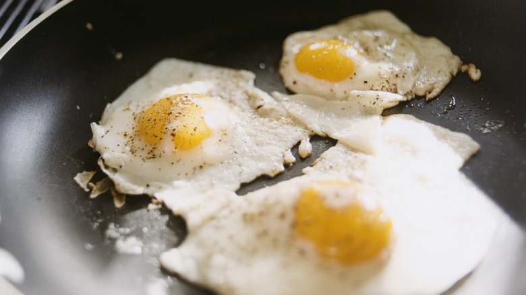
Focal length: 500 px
What's the as-the-crow-flies distance from the point at column 238, row 142 to the egg yolk seen at column 342, row 226? Report lengths in centimeters. Roughly is fine. Roughly 8 centimeters
What's the length of the vector from the fried egg seen at column 193, row 131 to the point at column 235, row 79? Report lengths in centimeters. Roughly is fine. Roughly 6 centimeters
How do the egg yolk seen at column 342, row 226 and the fried egg seen at column 193, row 131 compare, which is closer to the camera? The egg yolk
Depth reading at the point at column 235, row 79? Report lengths in centimeters. Roughly is fine. Roughly 29 centimeters
Looking at this photo, is the point at column 238, row 142 or the point at column 430, row 221 farther from where the picture was taken? The point at column 238, row 142
distance from camera to the point at column 189, row 162? Report lengths in centimeters. Roughly is fine. Roughly 24 centimeters
